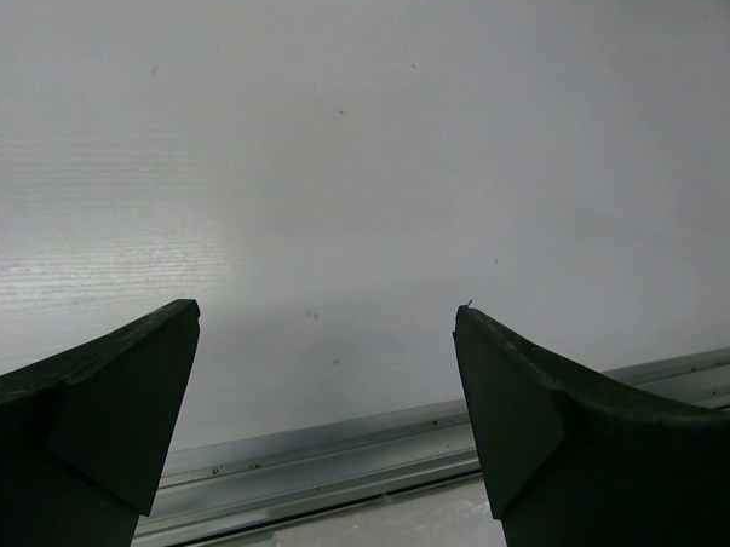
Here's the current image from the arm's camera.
Question: Which way must you shift to be aligned with the aluminium rail at <318, 450>: left or right?
Answer: left

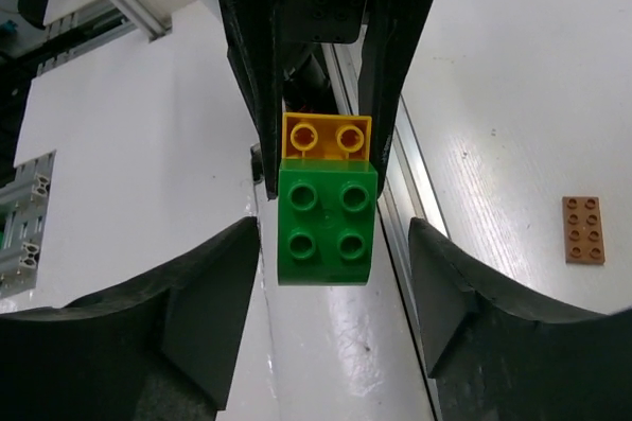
Question: Which way must you shift to be aligned with the flat brown plate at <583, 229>: left or right?
Answer: right

